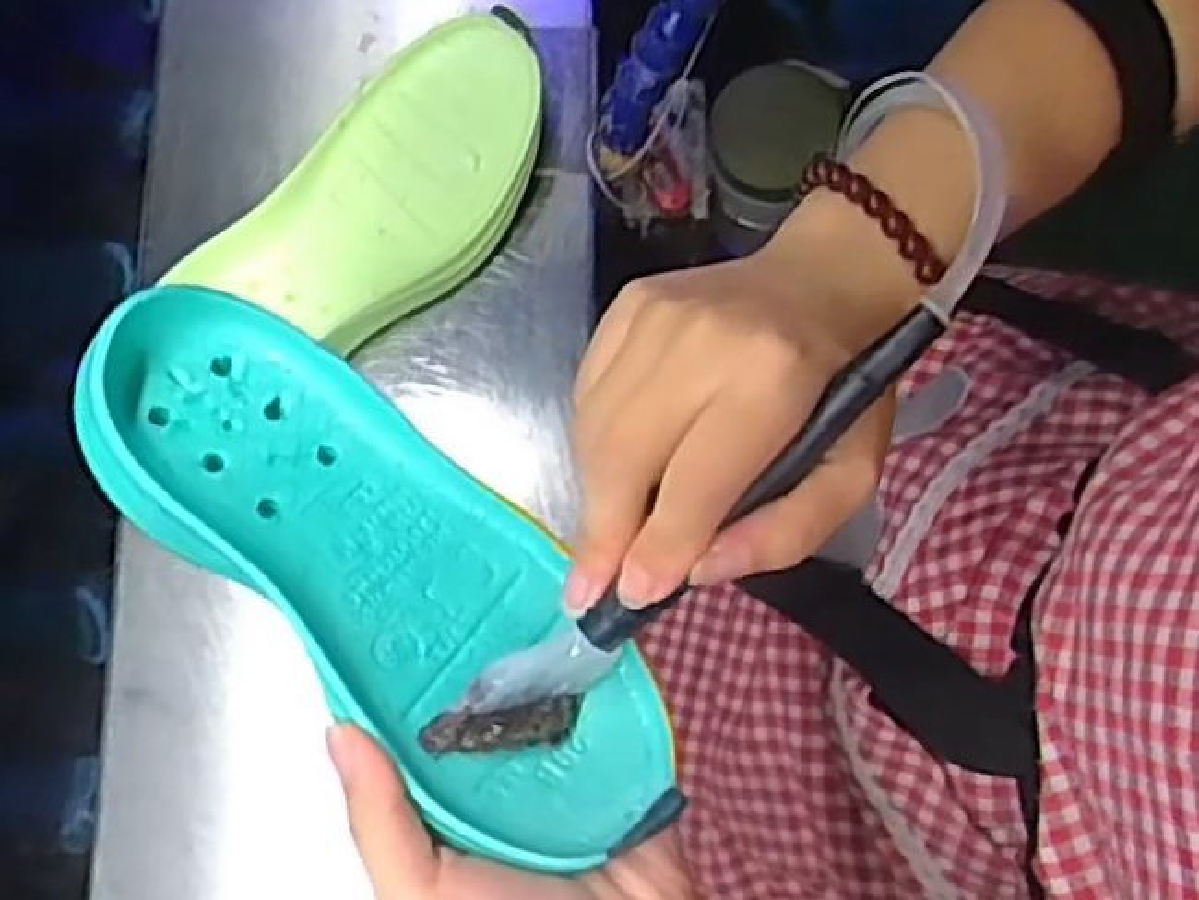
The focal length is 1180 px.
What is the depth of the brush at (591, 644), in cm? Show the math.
Edge pixels: (431, 754), (943, 325)
Physical size across the view: about 17.4 cm
Apparent size = sqrt((943 - 431)^2 + (754 - 325)^2) = 668 px
Depth = focal length * physical size / apparent size = 1180 * 17.4 / 668 = 30.7 cm
